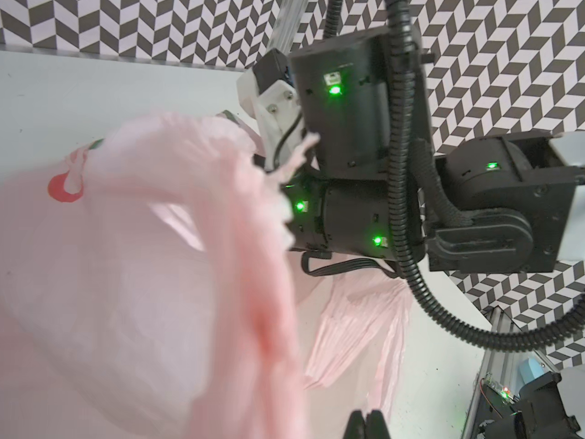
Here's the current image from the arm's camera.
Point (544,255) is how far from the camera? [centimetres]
Depth: 13.9 centimetres.
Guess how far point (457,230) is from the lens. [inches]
Estimated at 5.8 inches.
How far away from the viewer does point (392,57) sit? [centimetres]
It's roughly 13.0 centimetres from the lens.
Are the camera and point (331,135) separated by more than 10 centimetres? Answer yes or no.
Yes.
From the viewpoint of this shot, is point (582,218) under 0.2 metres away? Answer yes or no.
Yes.
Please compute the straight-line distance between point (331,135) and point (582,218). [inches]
About 5.1 inches.
